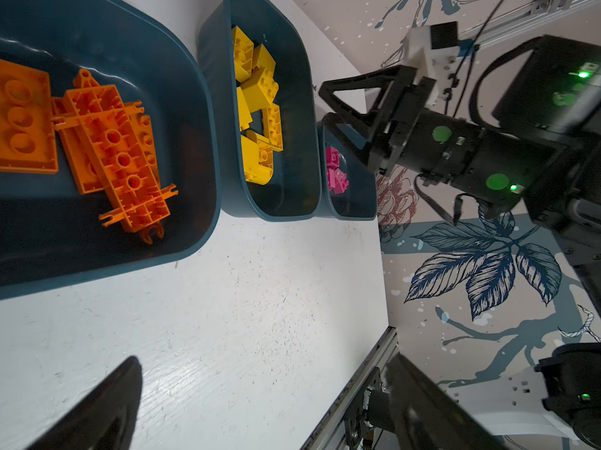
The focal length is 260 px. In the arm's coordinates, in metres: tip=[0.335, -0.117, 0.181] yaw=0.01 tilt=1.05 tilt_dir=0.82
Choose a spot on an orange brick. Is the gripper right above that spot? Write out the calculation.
Orange brick: pixel (16, 85)
Going straight down, the gripper lands at: (91, 321)
Error right in the picture ≈ -0.066 m
Error up in the picture ≈ 0.143 m
Picture right, in the arm's axes = (cos(yaw), sin(yaw)) = (cos(0.01), sin(0.01)) = (1.000, 0.010)
Picture up, in the arm's axes = (-sin(yaw), cos(yaw)) = (-0.010, 1.000)
Move = error right × picture right + error up × picture up = -0.066 × (1.000, 0.010) + 0.143 × (-0.010, 1.000) = (-0.067, 0.142) m
Goal = tip + move = (0.335, -0.117) + (-0.067, 0.142) = (0.268, 0.025) m
Distance to move = √((-0.067)² + 0.142²) = 0.157 m
Lined up (within 0.02 m)? 0.157 ≥ 0.02, so no
